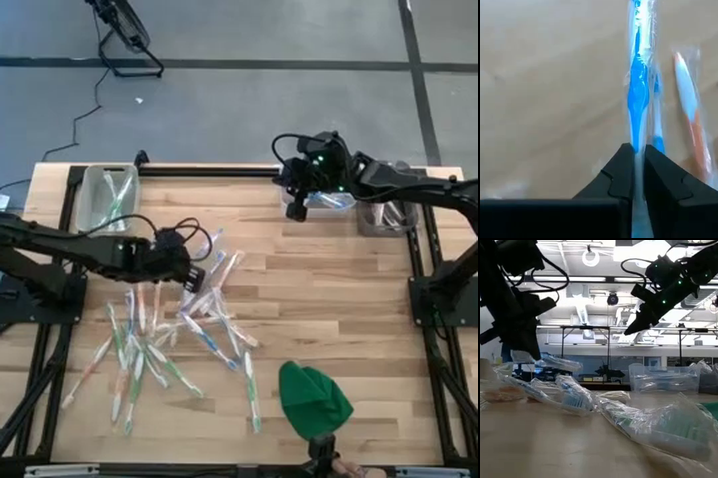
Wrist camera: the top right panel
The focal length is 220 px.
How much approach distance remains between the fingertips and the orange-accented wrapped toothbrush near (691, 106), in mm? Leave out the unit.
98

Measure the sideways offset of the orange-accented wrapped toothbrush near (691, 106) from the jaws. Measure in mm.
right 61

